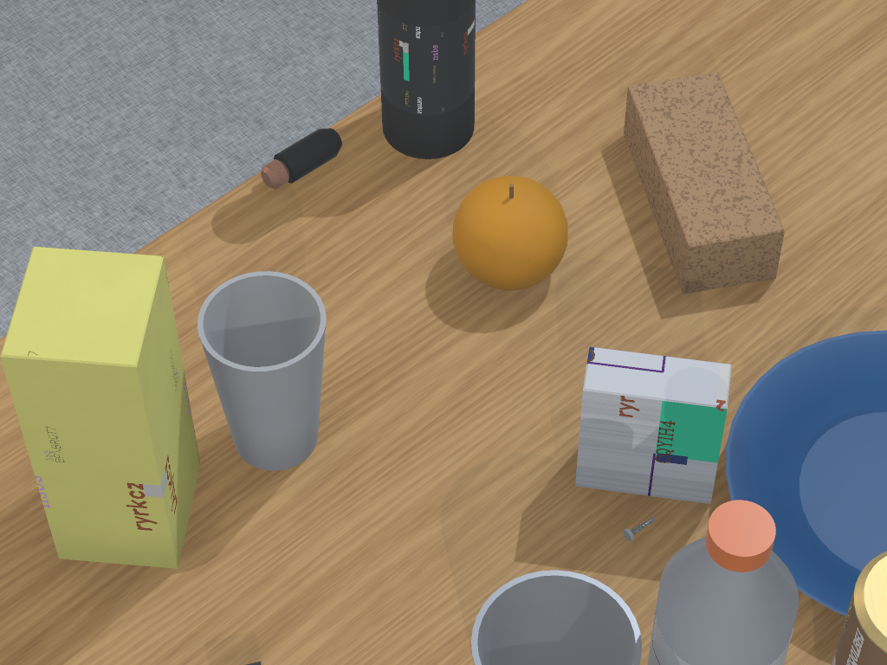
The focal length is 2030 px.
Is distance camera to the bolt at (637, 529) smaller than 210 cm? Yes.
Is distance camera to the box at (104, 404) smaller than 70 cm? No.
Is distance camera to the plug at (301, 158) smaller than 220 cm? Yes.
